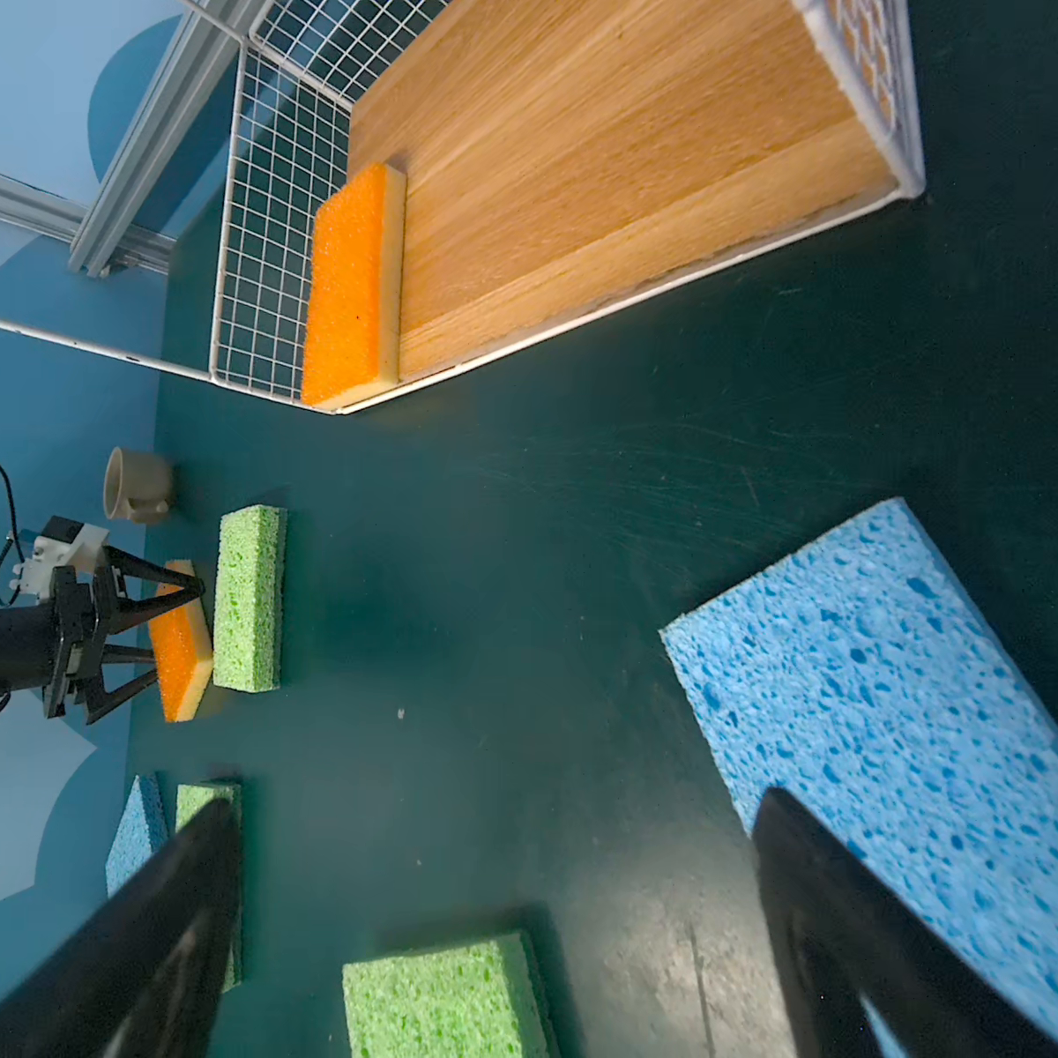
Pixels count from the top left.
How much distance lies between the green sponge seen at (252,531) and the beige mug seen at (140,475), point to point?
~0.250 m

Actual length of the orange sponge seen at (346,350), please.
~0.120 m

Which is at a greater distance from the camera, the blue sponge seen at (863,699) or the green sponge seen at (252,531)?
The green sponge

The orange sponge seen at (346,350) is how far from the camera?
~0.318 m

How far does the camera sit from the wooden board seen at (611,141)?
~0.228 m

